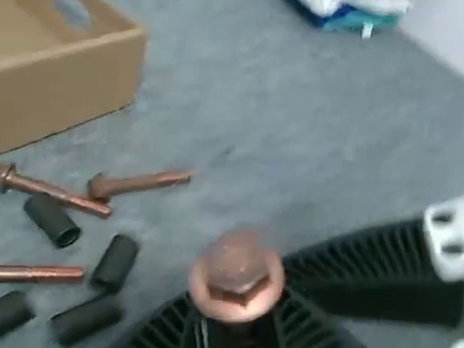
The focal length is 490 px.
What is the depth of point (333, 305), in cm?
14.4
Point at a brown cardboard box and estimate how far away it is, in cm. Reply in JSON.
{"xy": [9, 74], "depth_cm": 29.0}
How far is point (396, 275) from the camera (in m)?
0.13
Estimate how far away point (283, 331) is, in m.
0.10
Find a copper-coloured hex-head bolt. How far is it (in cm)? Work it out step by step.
Position in the image: (237, 276)
Edge pixels: (206, 249), (267, 310)
Size in pixels = sqrt((267 - 206)^2 + (310 - 249)^2) = 86 px
Real size ≈ 1.9 cm
Depth = focal length * real size / size in pixels = 490 * 1.9 / 86 = 10.8 cm
